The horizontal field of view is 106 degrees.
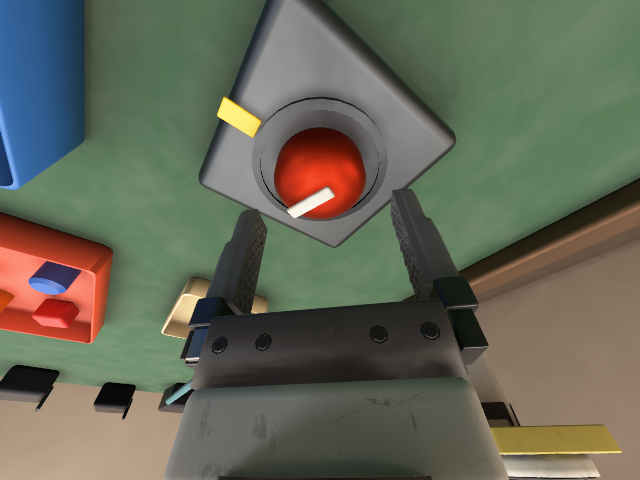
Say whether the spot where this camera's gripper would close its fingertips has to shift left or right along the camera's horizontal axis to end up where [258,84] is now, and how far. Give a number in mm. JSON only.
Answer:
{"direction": "left", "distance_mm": 34}

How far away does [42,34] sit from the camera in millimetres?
107

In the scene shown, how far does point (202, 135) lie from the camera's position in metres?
0.174

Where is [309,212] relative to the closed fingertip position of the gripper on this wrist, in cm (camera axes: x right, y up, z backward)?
(-0.9, 0.2, -2.2)

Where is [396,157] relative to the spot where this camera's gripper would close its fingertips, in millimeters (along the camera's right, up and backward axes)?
(47, 38, -26)

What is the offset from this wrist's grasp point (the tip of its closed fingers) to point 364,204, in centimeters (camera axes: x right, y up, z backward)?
(3.0, 1.0, -4.6)

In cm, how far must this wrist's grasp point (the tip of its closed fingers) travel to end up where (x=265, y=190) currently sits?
5.7

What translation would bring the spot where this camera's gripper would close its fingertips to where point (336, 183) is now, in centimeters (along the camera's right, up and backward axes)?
(0.7, 1.6, -0.5)

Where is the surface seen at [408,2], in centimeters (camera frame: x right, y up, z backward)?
(4.6, 12.2, -12.4)

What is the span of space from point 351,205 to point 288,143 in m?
0.052

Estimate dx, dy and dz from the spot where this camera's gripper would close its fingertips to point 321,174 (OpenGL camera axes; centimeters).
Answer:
(-0.2, 2.0, -0.1)

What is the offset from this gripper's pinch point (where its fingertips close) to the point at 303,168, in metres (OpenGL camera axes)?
(-0.012, 0.023, 0.000)

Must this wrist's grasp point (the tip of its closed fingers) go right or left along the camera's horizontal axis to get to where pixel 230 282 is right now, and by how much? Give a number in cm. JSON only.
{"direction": "left", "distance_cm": 3.9}

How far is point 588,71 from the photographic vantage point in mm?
147

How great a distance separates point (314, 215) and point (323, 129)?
1.98 inches

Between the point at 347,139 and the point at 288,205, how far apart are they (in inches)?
2.04

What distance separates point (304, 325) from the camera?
0.224 feet

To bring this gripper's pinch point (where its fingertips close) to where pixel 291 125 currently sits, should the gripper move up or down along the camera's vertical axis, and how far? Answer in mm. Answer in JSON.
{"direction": "up", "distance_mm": 49}

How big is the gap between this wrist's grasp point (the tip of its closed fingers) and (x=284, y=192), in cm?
3.0

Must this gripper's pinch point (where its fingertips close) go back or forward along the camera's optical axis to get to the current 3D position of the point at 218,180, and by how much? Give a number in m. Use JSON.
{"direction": "forward", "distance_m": 0.038}
